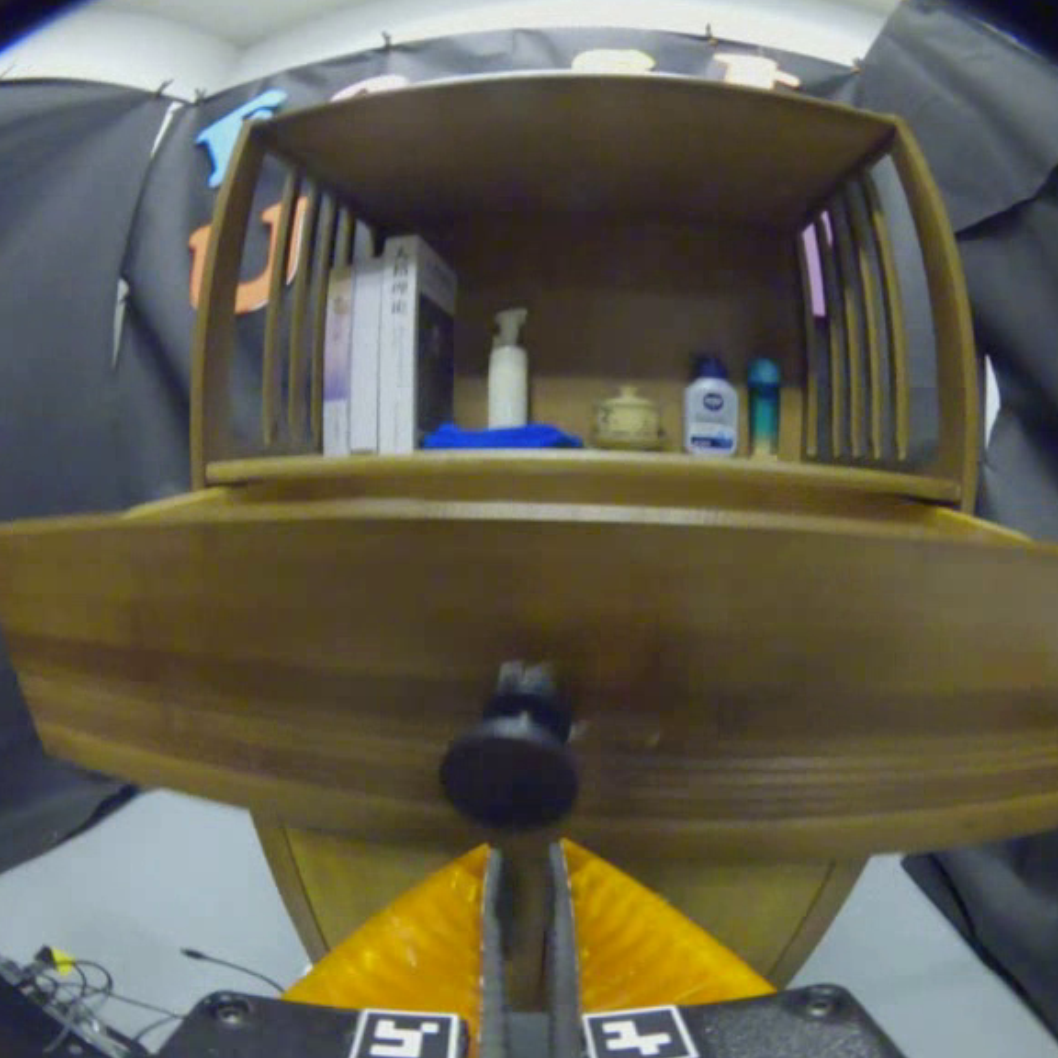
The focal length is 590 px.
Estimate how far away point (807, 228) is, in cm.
48.6
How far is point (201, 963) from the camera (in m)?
0.569
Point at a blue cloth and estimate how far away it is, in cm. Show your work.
Position in the image: (533, 436)
Opposite edges: (428, 437), (574, 437)
Apparent span = 574 - 428 = 146 px
Real span: about 14.3 cm
Distance from the camera = focal length * real span / apparent span = 590 * 14.3 / 146 = 57.8 cm
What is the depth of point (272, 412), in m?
0.459
